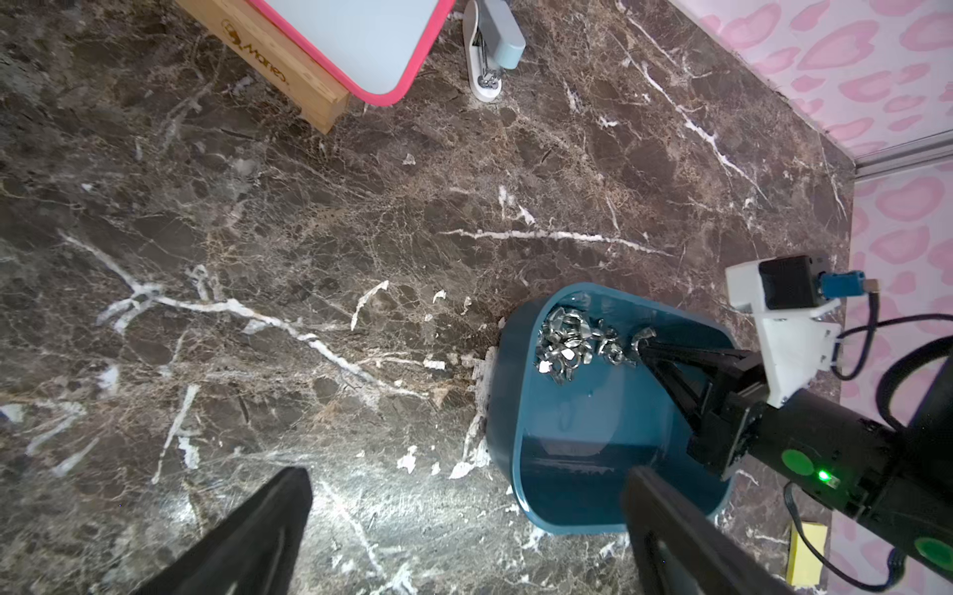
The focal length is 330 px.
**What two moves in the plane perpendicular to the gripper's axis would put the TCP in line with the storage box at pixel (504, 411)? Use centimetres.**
It's 2.7 centimetres right and 8.7 centimetres down.

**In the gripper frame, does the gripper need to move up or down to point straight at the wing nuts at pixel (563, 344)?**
Move the gripper down.

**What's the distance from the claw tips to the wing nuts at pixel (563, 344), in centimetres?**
Estimated at 22.2 centimetres.

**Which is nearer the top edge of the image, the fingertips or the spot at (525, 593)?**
The fingertips are closer to the top edge than the spot at (525, 593).

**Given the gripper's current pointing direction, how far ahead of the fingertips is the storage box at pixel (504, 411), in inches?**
Approx. 4.5 inches.

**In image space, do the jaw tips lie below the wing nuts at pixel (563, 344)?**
Yes.

